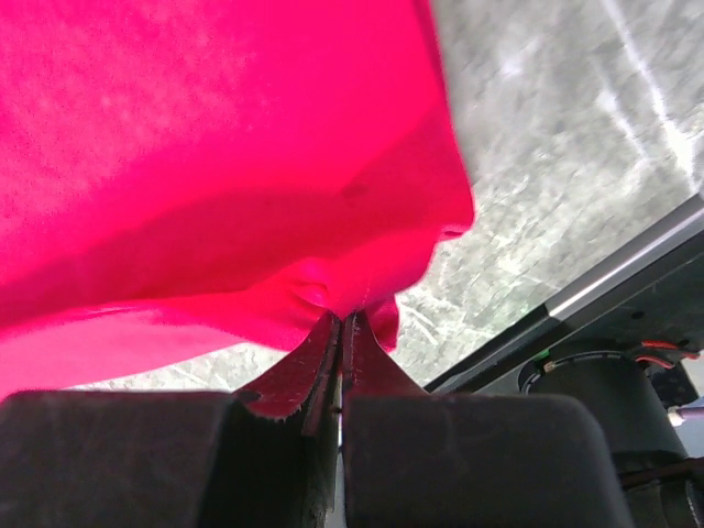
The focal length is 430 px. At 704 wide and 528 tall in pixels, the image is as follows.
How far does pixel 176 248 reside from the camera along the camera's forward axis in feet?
0.62

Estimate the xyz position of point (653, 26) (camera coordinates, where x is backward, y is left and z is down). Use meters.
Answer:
(-0.135, -0.092, -0.074)

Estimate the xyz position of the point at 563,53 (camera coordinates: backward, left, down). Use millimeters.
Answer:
(-141, -67, -69)

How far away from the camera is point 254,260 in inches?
7.51

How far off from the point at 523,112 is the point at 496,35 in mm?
30

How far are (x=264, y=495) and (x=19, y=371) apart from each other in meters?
0.28

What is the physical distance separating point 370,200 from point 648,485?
156mm

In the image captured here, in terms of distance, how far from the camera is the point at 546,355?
9.27 inches

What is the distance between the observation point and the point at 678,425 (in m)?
0.29

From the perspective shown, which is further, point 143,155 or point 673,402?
point 673,402

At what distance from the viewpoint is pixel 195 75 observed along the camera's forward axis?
0.467ft

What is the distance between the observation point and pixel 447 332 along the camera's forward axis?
242 millimetres

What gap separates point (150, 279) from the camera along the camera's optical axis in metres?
0.20

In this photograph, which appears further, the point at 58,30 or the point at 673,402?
the point at 673,402

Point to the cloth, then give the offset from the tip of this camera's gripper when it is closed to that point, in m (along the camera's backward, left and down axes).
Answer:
(220, 165), offset (-0.014, 0.048, -0.055)

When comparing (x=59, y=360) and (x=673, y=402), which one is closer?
(x=59, y=360)

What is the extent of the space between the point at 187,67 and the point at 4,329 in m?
0.17

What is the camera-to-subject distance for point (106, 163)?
6.43 inches
